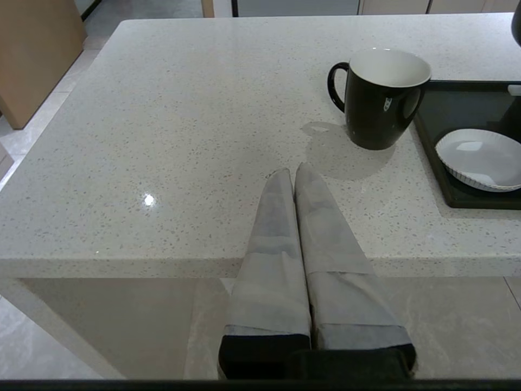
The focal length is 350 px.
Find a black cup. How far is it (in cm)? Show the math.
Pixel: (388, 74)
Edge pixels: (350, 138), (392, 49)
Span in the image = √((392 − 350)² + (138 − 49)²) = 98 px
Physical span ≈ 11.6 cm
Depth = focal length × physical span / span in the image = 350 × 11.6 / 98 = 41.4 cm
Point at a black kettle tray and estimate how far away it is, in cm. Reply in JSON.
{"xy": [461, 103], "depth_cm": 50.1}
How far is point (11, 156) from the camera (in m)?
1.769
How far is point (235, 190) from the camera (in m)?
0.408
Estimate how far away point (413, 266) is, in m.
0.340
